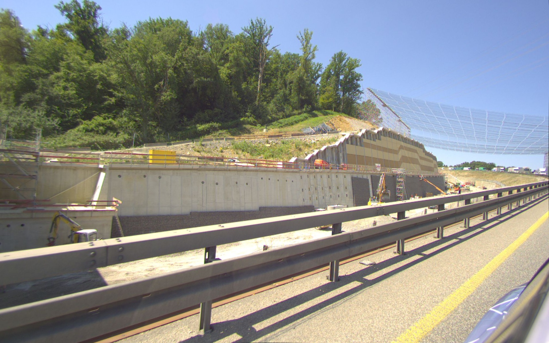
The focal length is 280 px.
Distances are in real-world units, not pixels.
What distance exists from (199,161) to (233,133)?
29549mm

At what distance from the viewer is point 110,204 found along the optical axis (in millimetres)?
28392

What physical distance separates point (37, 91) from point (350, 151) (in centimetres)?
6697

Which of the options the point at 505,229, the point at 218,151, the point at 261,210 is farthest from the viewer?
the point at 218,151

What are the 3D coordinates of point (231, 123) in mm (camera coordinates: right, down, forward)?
(-10207, -11326, 73889)

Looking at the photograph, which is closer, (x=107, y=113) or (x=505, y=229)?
(x=505, y=229)

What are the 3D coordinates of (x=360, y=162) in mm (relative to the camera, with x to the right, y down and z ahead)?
(22909, -1394, 72790)

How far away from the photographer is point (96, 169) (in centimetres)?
2944

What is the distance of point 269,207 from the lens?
1666 inches

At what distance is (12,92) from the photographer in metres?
58.0

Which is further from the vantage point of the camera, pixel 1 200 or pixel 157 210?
pixel 157 210

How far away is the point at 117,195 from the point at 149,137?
31.8 meters

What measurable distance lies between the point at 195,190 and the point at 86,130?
33.1 m

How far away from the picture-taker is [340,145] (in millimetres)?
67237

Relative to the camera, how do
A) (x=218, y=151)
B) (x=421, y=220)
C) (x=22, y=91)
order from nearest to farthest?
(x=421, y=220)
(x=218, y=151)
(x=22, y=91)

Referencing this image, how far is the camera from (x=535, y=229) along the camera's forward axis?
7.39 metres

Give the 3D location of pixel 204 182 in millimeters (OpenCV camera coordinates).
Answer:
(-8395, 1719, 35852)

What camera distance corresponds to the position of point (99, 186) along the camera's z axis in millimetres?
28025

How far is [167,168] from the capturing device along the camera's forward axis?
1297 inches

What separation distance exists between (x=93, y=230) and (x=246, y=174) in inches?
871

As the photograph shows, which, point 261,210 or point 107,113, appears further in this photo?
point 107,113

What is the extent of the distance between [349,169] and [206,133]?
3384cm

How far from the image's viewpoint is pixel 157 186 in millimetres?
31782
